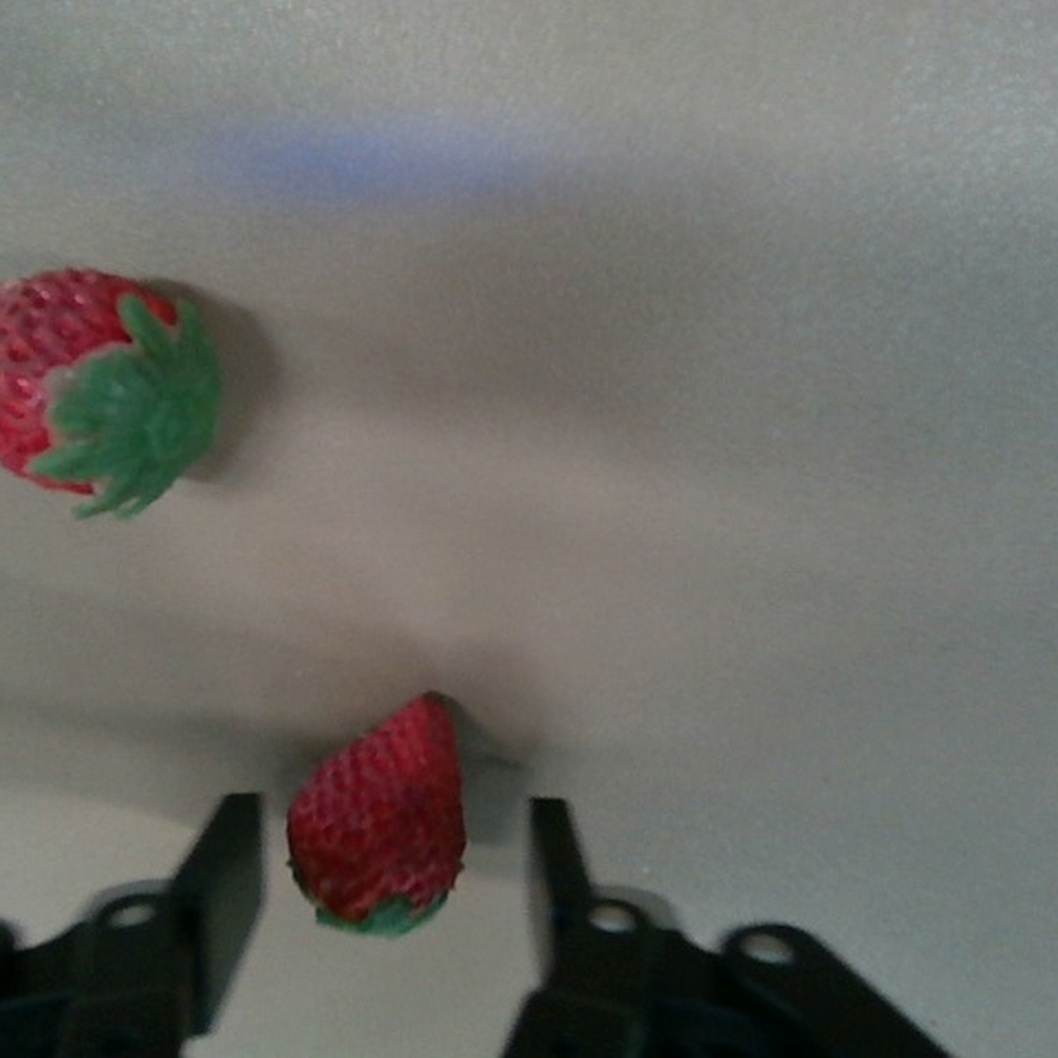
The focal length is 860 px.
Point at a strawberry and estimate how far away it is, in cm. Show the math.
Pixel: (378, 823)
Opposite edges: (372, 730), (381, 928)
Span in pixels = √((381 − 372)² + (928 − 730)²) = 198 px
True span ≈ 3.2 cm
Depth = focal length × true span / span in pixels = 860 × 3.2 / 198 = 13.9 cm
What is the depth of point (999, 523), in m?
0.132
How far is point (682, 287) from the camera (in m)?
0.119
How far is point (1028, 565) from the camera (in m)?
0.135
